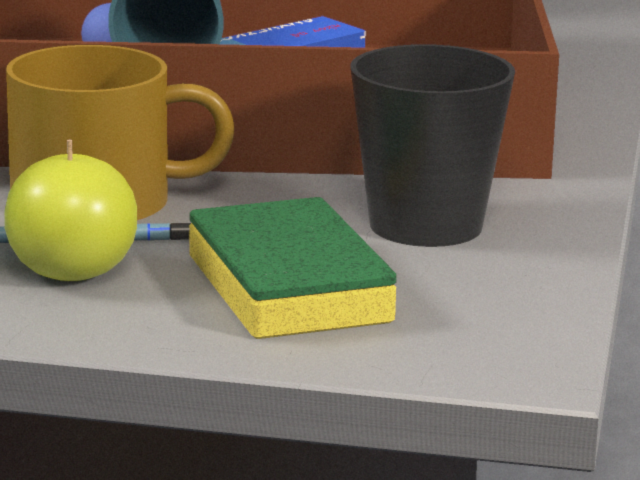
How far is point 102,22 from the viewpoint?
1435 millimetres

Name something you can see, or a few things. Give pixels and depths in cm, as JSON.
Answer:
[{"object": "mug", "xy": [106, 115], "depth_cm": 116.8}, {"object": "sponge", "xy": [292, 267], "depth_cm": 107.2}]

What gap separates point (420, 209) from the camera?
3.810 feet

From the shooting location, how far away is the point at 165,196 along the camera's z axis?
4.005 feet

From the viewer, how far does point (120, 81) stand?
1243 mm

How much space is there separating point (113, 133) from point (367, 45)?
1.225ft

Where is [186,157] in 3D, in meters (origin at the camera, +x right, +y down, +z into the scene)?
(-0.077, -0.048, 1.272)

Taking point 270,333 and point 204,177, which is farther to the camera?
point 204,177

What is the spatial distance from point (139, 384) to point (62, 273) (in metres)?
0.099

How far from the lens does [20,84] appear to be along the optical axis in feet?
3.853

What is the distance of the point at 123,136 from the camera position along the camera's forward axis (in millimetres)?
1176

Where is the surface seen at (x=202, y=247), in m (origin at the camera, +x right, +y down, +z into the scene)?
(-0.060, 0.004, 1.123)

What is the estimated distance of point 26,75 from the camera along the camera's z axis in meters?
1.222

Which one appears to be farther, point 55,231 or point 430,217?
point 430,217

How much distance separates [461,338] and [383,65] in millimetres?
200

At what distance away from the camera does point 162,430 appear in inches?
116.12

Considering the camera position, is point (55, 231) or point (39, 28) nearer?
point (55, 231)

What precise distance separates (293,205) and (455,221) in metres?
0.088
